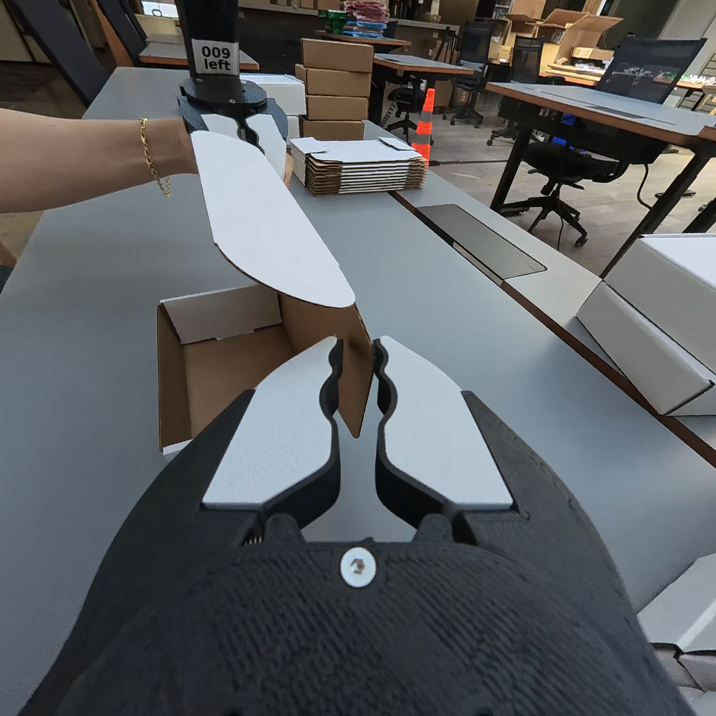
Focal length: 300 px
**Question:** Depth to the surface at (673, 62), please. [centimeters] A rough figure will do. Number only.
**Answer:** 167

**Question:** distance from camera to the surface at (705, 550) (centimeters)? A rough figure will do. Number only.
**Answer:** 21

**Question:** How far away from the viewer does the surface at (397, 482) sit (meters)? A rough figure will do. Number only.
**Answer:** 0.07

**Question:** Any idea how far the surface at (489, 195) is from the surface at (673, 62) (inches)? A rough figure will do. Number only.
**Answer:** 48

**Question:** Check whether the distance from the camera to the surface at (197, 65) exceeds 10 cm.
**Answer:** yes

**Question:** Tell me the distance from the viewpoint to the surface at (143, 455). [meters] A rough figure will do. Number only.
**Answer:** 0.23

